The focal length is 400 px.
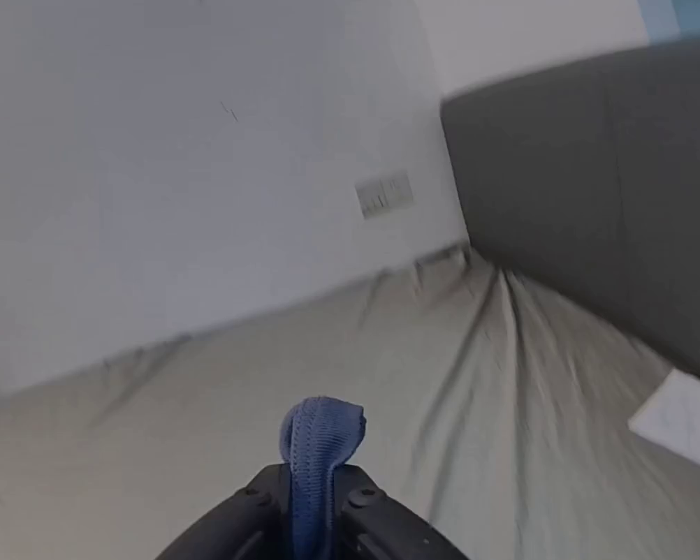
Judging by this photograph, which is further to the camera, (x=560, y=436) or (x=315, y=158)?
(x=315, y=158)

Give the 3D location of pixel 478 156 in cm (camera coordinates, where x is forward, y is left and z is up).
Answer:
(103.2, -35.8, 34.2)

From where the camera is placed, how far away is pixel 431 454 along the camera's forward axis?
21.79 inches

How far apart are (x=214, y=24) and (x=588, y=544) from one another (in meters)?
1.473

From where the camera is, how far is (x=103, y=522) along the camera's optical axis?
0.533 meters

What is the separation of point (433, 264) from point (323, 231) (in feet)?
1.219

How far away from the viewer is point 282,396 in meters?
0.809

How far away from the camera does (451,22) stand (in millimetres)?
975

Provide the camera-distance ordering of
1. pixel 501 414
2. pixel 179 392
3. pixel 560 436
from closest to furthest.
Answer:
1. pixel 560 436
2. pixel 501 414
3. pixel 179 392

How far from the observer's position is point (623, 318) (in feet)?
2.098

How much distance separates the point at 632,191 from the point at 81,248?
149.4 centimetres

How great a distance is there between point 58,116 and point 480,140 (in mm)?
1315

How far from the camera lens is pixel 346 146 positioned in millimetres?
1216

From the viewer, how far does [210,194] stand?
118.2 cm

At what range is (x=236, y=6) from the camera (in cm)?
102.5

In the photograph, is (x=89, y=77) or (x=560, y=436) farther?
(x=89, y=77)

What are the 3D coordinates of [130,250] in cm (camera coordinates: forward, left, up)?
(117.7, 72.3, 10.4)

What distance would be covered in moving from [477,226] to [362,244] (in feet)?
1.247

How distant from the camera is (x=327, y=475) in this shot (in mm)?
98

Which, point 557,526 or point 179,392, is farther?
point 179,392

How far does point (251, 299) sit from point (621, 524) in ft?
3.868

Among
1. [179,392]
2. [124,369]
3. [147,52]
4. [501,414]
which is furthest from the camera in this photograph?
[124,369]

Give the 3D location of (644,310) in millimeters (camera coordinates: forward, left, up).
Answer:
(575, -517, -47)
